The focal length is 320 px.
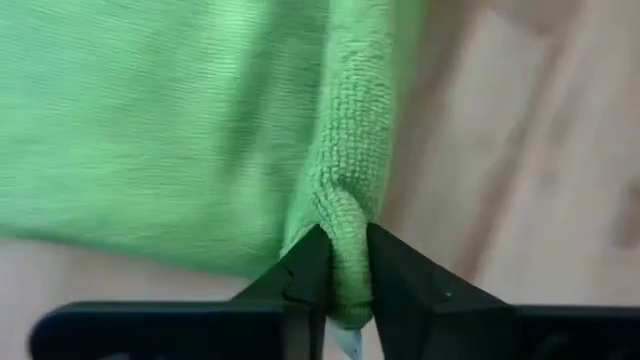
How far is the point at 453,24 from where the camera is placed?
0.14m

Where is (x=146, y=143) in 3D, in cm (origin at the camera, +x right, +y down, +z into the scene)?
(-6.5, -1.5, 11.9)

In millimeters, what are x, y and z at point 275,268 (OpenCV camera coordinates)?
(-11, 19, 72)

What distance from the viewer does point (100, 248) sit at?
0.12m

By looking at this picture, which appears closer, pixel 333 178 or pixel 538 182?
pixel 333 178

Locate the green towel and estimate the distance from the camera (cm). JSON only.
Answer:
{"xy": [150, 130], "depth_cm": 11.9}

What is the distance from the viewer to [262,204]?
0.12m

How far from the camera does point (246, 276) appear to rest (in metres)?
0.12

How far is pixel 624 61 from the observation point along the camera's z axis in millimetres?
148

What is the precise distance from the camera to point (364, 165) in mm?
105

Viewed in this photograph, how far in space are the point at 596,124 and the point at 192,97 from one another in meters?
0.18

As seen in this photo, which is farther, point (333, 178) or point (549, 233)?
point (549, 233)

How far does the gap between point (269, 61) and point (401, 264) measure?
0.295ft

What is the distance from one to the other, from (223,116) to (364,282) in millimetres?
79

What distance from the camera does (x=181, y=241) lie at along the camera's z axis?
117mm

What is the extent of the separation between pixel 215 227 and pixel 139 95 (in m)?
0.06

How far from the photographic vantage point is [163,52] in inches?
4.65

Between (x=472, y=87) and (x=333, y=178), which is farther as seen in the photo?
(x=472, y=87)
